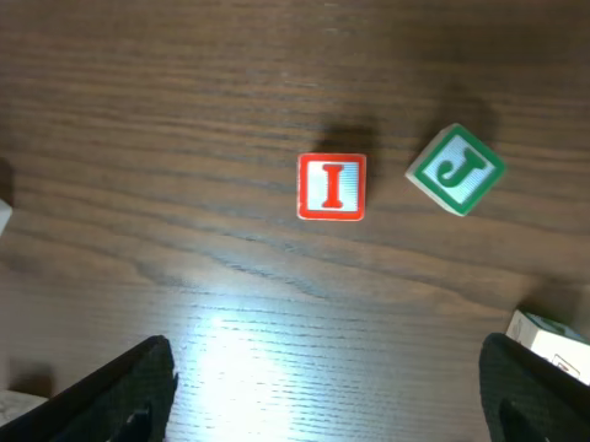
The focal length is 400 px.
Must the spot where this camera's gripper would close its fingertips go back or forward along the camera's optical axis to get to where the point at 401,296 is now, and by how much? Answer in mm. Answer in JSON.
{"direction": "forward", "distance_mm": 115}

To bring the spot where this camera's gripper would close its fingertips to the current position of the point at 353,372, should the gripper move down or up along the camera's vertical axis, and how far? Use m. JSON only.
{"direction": "down", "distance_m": 0.049}

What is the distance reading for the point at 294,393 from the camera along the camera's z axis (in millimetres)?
225

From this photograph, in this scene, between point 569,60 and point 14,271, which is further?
point 14,271

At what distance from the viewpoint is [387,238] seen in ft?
0.68

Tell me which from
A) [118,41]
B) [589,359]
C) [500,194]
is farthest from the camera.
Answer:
[118,41]

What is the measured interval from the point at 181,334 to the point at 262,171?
4.10 inches

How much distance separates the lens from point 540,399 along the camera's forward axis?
0.06 metres

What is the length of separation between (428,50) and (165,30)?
13.8 centimetres

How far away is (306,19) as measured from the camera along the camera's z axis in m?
0.20

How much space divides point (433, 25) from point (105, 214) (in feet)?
0.66

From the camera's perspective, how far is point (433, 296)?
0.681 feet

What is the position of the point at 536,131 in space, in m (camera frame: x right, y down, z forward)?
(0.121, -0.045, 0.191)

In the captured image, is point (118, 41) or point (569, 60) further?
point (118, 41)

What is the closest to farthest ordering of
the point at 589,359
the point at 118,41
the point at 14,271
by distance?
the point at 589,359 < the point at 118,41 < the point at 14,271

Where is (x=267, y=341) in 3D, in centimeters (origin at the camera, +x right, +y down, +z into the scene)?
(-1.5, 6.8, 22.4)

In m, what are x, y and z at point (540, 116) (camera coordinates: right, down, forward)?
(0.122, -0.052, 0.190)

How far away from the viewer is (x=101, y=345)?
0.787 feet

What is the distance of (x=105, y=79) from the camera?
222 millimetres

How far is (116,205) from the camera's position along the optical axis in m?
0.23

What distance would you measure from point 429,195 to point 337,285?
6.8cm

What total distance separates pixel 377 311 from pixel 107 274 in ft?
0.51

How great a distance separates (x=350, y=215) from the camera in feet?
0.59

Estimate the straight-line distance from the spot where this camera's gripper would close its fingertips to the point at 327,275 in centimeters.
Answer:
12.1

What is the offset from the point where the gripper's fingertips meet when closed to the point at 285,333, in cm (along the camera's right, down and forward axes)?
(-1.1, 2.8, 12.7)

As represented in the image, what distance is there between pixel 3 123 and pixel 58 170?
4.1cm
